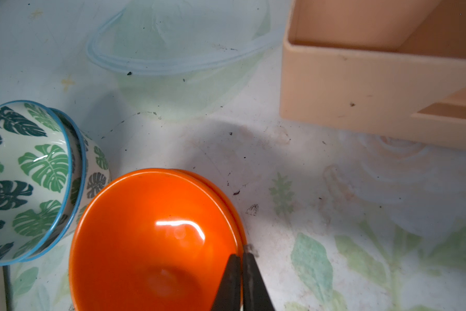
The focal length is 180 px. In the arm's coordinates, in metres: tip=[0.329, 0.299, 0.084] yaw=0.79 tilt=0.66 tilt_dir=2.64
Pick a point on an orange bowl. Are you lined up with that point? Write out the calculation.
Orange bowl: pixel (157, 236)
Going straight down, the gripper lands at: (253, 231)
Offset right in the picture ≈ -0.066 m
Offset up in the picture ≈ 0.003 m
Picture right, in the arm's axes = (cos(yaw), sin(yaw)) = (cos(0.79), sin(0.79)) = (0.704, 0.710)
Picture up, in the arm's axes = (-sin(yaw), cos(yaw)) = (-0.710, 0.704)
Move = offset right * picture right + offset up * picture up = -0.066 * (0.704, 0.710) + 0.003 * (-0.710, 0.704) = (-0.049, -0.045) m
Target = tip + move = (0.329, 0.299) + (-0.049, -0.045) = (0.280, 0.254) m
Distance to move = sqrt((-0.049)^2 + (-0.045)^2) = 0.067 m
Lined up (within 0.02 m)? 0.067 >= 0.02, so no
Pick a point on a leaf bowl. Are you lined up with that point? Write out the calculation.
Leaf bowl: pixel (38, 195)
Going straight down, the gripper lands at: (253, 231)
Offset right in the picture ≈ -0.220 m
Offset up in the picture ≈ 0.029 m
Picture right, in the arm's axes = (cos(yaw), sin(yaw)) = (cos(0.79), sin(0.79)) = (0.704, 0.710)
Picture up, in the arm's axes = (-sin(yaw), cos(yaw)) = (-0.710, 0.704)
Move = offset right * picture right + offset up * picture up = -0.220 * (0.704, 0.710) + 0.029 * (-0.710, 0.704) = (-0.175, -0.136) m
Target = tip + move = (0.329, 0.299) + (-0.175, -0.136) = (0.154, 0.163) m
Distance to move = sqrt((-0.175)^2 + (-0.136)^2) = 0.222 m
Lined up (within 0.02 m)? 0.222 >= 0.02, so no
